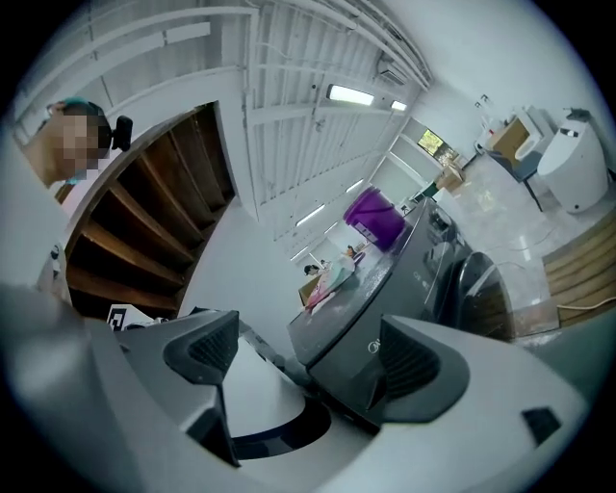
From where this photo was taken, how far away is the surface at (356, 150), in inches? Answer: 141.0 inches
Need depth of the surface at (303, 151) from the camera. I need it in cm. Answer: 234.3 centimeters
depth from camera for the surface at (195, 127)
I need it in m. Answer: 0.803 meters
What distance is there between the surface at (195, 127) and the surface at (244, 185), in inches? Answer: 36.9 inches
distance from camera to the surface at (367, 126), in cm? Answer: 286.3 centimeters
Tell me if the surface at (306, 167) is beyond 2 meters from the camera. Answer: yep
